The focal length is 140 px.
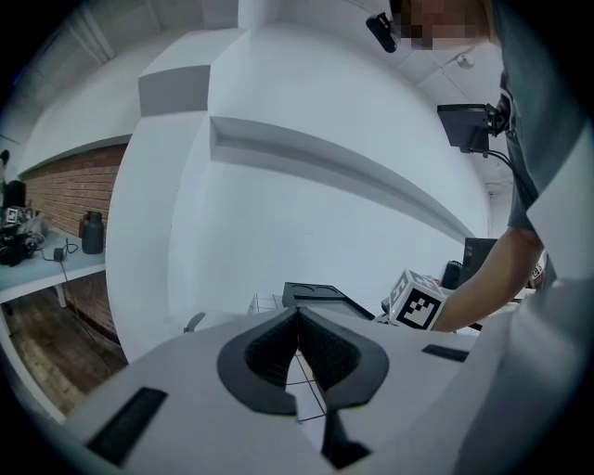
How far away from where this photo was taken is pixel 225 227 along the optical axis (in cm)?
63.2

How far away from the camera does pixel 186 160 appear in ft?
1.349

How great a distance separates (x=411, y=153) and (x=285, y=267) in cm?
112.7

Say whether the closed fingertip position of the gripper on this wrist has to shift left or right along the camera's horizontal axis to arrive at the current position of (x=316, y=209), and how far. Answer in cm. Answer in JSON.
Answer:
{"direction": "right", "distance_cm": 9.5}

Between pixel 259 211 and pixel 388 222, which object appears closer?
pixel 259 211

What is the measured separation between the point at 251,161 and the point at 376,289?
1110 millimetres

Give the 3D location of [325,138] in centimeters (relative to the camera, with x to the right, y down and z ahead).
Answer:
(12.8, -45.8, 56.4)

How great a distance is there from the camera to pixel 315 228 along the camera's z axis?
73.9 cm

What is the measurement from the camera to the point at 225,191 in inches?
24.51

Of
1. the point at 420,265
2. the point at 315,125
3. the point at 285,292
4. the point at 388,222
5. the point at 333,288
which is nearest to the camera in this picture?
the point at 285,292

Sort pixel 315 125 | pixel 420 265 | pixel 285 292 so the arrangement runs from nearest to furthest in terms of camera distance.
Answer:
pixel 285 292 → pixel 315 125 → pixel 420 265

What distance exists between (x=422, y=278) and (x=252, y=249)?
25.49 inches

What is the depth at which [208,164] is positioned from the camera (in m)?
0.583

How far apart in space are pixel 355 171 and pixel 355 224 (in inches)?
12.90

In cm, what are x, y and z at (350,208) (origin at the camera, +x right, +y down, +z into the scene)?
(31.0, -17.2, 78.4)

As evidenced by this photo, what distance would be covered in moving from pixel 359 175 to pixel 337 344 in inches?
36.56

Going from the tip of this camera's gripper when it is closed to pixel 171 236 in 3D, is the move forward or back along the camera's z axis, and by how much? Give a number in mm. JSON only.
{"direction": "forward", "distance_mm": 305}

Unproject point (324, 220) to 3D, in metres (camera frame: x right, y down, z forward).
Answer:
(0.145, -0.093, 0.749)

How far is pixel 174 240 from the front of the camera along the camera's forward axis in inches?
17.10

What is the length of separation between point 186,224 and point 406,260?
1.415m

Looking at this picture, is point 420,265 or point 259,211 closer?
point 259,211

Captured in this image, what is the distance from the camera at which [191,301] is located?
0.596 metres

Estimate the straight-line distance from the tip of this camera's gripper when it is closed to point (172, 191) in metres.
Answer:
0.604

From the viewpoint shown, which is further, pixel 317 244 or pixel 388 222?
pixel 388 222

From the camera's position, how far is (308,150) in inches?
26.32

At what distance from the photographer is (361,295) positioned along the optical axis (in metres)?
0.843

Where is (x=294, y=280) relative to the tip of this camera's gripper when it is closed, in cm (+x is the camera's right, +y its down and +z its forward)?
(-2.4, 17.8, 61.8)
